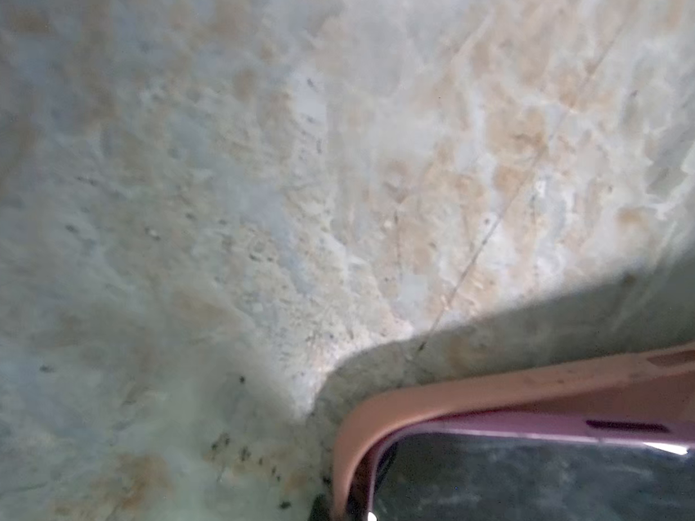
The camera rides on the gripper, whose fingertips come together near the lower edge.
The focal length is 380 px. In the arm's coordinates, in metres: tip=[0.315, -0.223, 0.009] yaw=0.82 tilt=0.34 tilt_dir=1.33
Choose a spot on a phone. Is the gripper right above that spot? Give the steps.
Phone: pixel (536, 519)
Spot straight below the gripper: (327, 506)
Gap right in the image ≈ 0.046 m
Gap up in the image ≈ 0.002 m
Image right, in the arm's axes = (cos(yaw), sin(yaw)) = (cos(0.82), sin(0.82)) = (0.682, 0.731)
Image up, in the arm's axes = (-sin(yaw), cos(yaw)) = (-0.731, 0.682)
Move = gap right · image right + gap up · image up = 0.046 · (0.682, 0.731) + 0.002 · (-0.731, 0.682) = (0.030, 0.035) m
Target = tip + move = (0.315, -0.223) + (0.030, 0.035) = (0.345, -0.188) m
Length of the move = √(0.030² + 0.035²) = 0.046 m
Lined up (within 0.02 m)? 0.046 ≥ 0.02, so no
